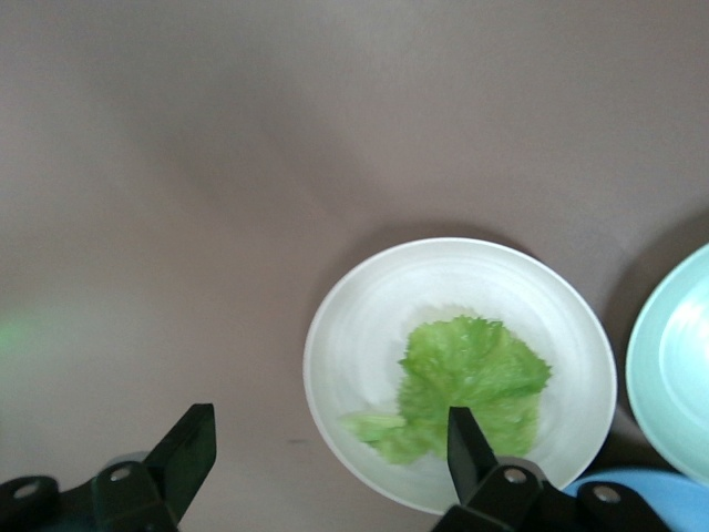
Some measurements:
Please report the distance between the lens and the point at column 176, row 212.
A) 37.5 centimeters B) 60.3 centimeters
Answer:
A
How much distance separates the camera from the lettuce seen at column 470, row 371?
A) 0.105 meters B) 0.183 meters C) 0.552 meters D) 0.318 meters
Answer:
D
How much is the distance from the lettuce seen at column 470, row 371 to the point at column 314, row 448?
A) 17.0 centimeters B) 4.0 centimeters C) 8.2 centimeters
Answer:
A
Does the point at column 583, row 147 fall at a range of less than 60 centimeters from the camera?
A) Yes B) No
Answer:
A
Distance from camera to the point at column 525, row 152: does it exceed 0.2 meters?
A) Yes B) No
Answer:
A
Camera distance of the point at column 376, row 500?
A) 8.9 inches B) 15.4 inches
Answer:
B
